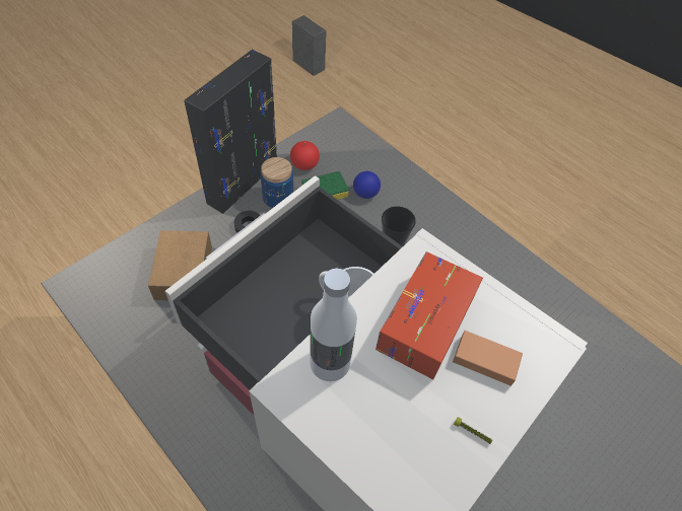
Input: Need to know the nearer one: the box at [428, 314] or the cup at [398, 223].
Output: The box
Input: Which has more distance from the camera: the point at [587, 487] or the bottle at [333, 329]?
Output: The point at [587, 487]
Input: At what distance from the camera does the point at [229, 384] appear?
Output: 104.3 centimeters
